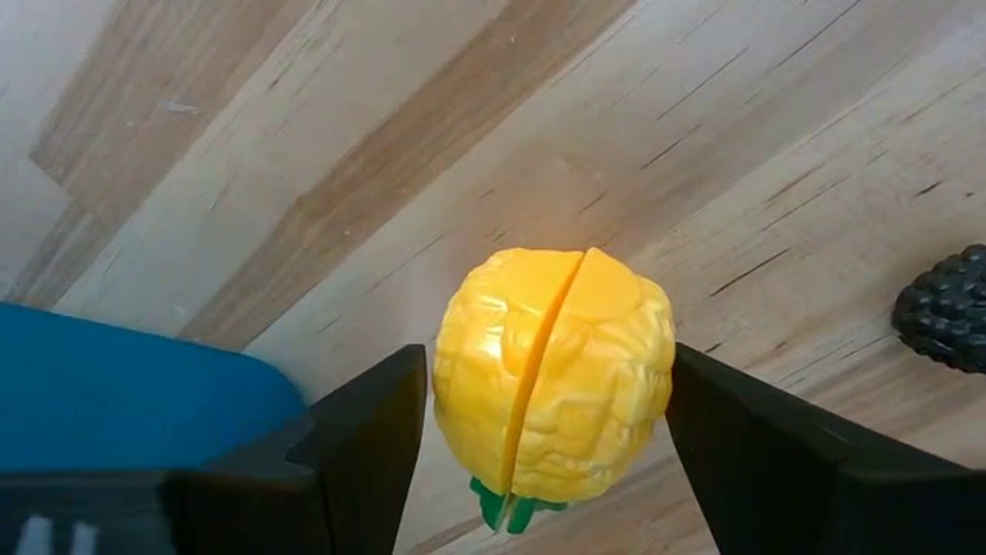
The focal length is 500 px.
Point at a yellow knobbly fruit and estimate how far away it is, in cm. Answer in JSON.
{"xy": [556, 356], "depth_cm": 8.4}
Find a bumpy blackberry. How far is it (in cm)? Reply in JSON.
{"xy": [940, 310], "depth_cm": 10.3}
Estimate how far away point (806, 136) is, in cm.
10.7
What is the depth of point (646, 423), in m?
0.089
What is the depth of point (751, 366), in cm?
12.9
